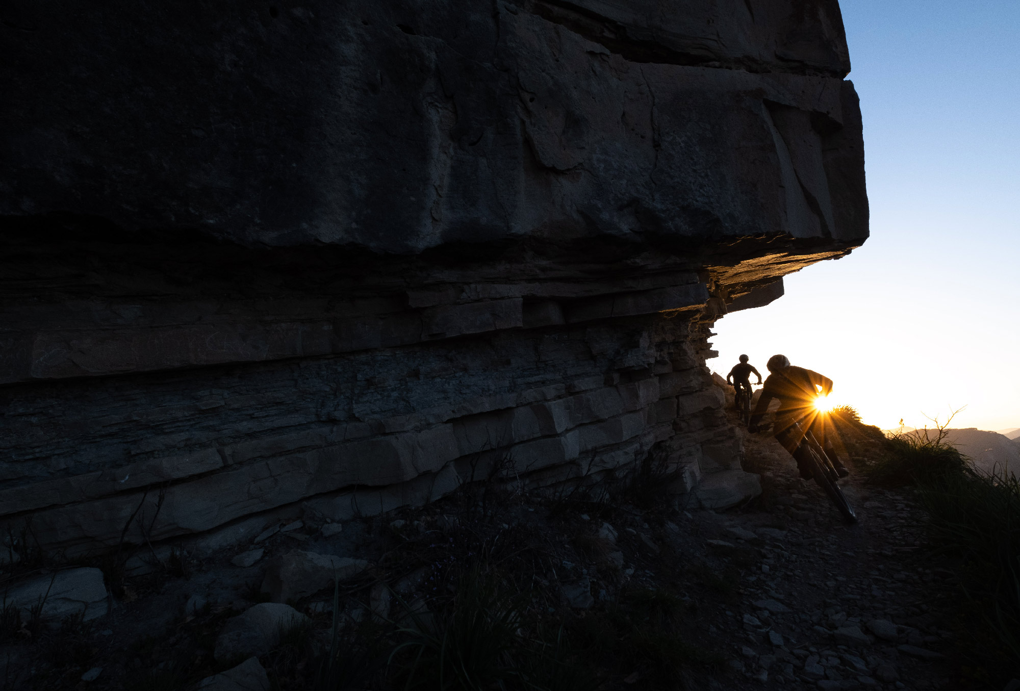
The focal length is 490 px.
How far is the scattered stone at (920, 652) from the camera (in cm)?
291.6
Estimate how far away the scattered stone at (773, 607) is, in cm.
348.8
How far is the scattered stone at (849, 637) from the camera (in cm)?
313.5
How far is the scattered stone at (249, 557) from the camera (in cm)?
282.6
